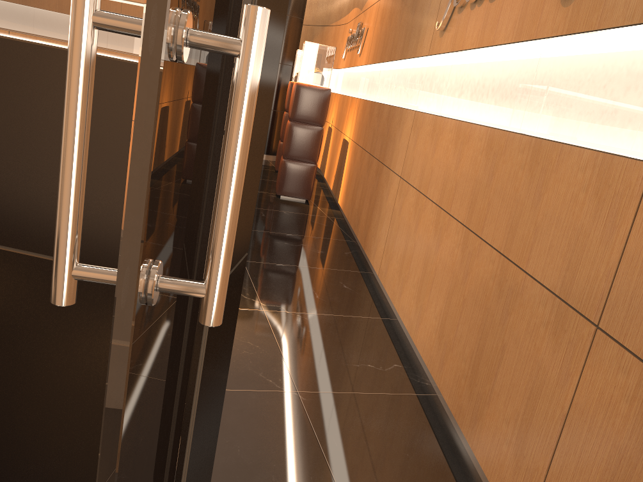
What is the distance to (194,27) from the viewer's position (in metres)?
0.60

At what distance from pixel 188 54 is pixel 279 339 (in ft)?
9.73

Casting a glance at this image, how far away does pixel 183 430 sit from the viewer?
1.53 meters

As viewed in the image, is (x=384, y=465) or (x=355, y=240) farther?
(x=355, y=240)

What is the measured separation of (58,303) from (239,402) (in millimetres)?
2215

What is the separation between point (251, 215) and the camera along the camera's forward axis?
173 centimetres

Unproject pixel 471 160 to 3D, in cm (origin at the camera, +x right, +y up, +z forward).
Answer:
(79, 42, 300)

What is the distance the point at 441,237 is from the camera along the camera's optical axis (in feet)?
10.8

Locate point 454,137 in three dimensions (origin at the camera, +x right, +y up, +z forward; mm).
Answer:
(781, 610, 3333)

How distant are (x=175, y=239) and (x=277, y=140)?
10178mm

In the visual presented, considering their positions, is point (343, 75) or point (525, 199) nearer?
point (525, 199)

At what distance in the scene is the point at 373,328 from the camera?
3.83 meters

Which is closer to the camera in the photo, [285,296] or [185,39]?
[185,39]

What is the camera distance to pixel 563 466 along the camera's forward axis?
181cm

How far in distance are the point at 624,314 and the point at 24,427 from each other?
5.69 feet

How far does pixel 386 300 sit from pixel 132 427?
3887 mm

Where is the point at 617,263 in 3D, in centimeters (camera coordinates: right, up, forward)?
(89, -7, 171)

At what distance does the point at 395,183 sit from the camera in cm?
455

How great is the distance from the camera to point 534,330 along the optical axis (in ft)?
6.93

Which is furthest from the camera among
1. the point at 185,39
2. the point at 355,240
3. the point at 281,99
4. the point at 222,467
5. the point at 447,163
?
the point at 281,99

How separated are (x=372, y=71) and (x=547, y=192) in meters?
4.62

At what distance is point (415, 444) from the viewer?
2.61m

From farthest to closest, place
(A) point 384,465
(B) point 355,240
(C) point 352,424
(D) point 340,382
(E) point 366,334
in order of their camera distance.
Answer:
(B) point 355,240 > (E) point 366,334 > (D) point 340,382 > (C) point 352,424 > (A) point 384,465
